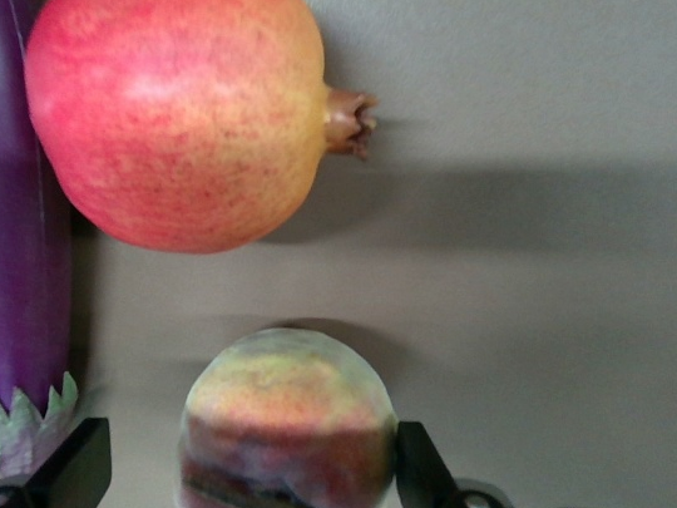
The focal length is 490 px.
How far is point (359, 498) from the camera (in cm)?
13.5
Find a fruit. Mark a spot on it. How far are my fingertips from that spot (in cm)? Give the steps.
Where the fingertips would meet: pixel (257, 432), depth ≈ 16.4 cm
Fruit: pixel (187, 116), depth ≈ 9.8 cm
Forward = object depth - fingertip depth = 9.8 - 16.4 = -6.6 cm
Right of the fingertips ≈ -1.0 cm
Down from the fingertips ≈ -8.8 cm
Straight-line distance = sqrt(forward^2 + right^2 + down^2) = sqrt((-6.6)^2 + (-1.0)^2 + (-8.8)^2) = 11.0 cm
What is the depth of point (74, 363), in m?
0.214
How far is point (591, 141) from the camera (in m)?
0.152
